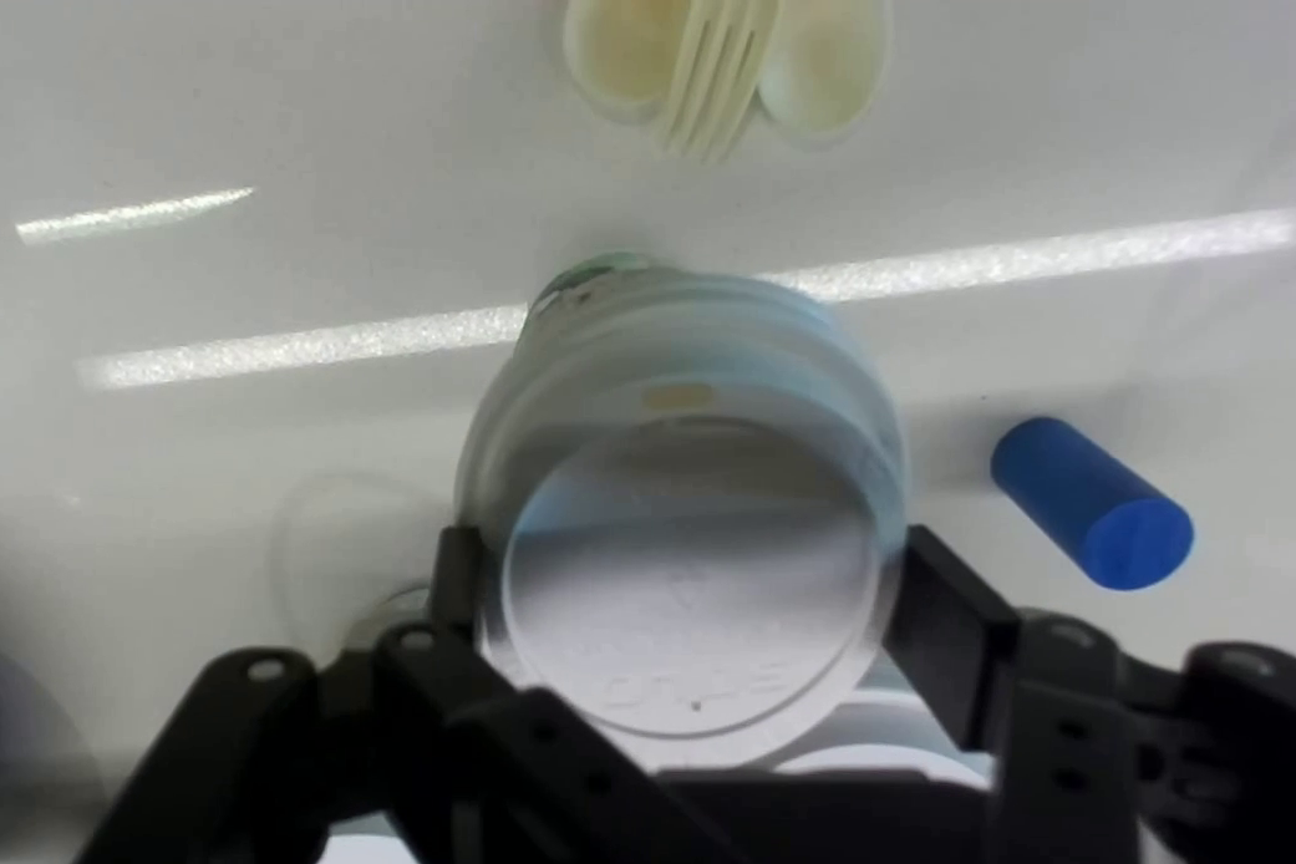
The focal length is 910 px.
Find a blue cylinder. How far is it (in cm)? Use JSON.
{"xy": [1112, 521], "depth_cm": 24.8}
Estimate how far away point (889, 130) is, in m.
0.27
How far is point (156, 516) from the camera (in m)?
0.33
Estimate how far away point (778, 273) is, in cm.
28.5
